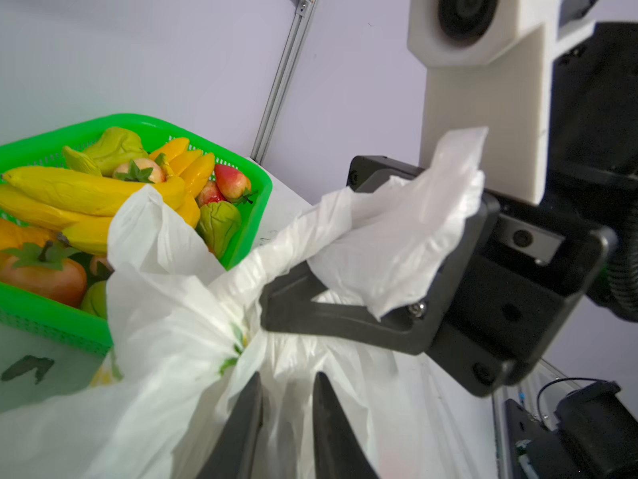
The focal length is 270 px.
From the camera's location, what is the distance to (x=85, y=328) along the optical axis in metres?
0.167

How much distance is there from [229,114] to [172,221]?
61.9 cm

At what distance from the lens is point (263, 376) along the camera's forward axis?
0.298ft

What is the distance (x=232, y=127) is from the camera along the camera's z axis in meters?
0.670

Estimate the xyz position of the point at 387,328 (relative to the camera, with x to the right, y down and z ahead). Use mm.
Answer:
(26, 32, 109)

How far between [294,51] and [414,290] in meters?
0.753

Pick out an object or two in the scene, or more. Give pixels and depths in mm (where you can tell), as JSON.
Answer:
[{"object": "bag handle", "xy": [390, 232]}, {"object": "green basket", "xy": [178, 134], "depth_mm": 444}]

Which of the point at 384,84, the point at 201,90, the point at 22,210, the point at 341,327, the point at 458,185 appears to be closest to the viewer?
the point at 458,185

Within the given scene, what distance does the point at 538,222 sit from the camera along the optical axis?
0.343 feet

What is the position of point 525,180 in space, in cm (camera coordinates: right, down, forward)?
(7.1, -1.9, 10.3)

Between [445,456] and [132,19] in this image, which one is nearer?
[445,456]

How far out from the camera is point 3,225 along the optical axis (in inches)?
7.79

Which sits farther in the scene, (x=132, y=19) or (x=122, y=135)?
(x=132, y=19)

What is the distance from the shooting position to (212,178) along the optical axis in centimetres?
45.1

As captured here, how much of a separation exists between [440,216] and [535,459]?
0.470 meters

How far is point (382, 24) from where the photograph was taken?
0.590m

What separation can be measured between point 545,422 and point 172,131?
2.511 ft

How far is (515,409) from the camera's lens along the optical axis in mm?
465
